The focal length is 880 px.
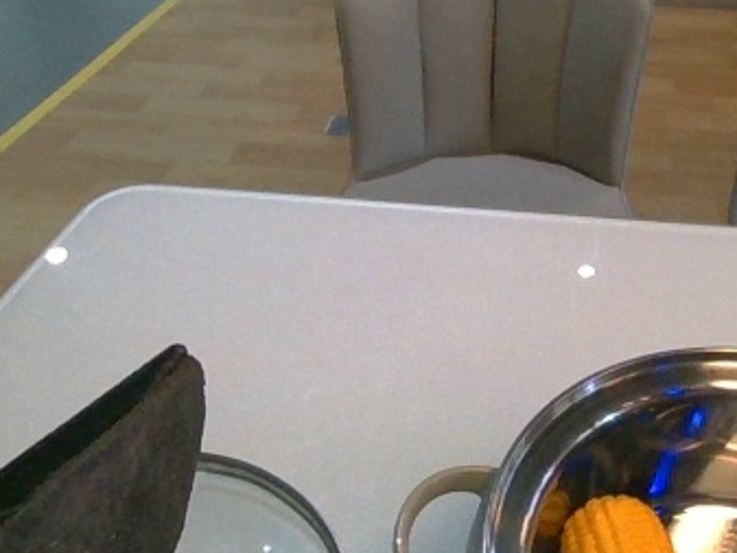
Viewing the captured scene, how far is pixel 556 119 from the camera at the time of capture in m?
1.41

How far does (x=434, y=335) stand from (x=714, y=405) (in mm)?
286

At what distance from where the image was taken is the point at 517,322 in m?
0.67

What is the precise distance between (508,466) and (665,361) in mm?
99

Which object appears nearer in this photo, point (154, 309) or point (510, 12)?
point (154, 309)

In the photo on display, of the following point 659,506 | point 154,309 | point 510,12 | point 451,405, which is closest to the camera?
point 659,506

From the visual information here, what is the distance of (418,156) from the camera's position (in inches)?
58.20

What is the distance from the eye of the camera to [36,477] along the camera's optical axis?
0.08 m

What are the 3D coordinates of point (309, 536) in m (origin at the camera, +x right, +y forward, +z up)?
(-0.032, 0.518, -0.147)

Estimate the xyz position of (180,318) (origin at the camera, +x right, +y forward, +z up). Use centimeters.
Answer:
(-14.2, 70.0, -3.1)

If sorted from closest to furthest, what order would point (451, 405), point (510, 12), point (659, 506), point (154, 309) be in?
point (659, 506)
point (451, 405)
point (154, 309)
point (510, 12)

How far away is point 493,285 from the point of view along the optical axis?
708mm

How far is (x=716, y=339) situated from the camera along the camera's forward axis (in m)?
0.64

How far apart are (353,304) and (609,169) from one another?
78.8cm

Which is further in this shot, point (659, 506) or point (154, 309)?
point (154, 309)

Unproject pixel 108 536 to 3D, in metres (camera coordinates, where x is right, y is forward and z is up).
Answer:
(-0.023, 0.085, -0.024)

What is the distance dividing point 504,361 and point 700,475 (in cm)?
23.3

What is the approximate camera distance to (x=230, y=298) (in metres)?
0.72

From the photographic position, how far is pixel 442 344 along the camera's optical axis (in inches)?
25.85

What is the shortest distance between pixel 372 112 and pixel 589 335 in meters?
0.81

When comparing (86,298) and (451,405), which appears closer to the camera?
(451,405)

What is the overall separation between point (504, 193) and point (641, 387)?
3.258 feet

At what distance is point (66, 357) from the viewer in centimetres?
67.0
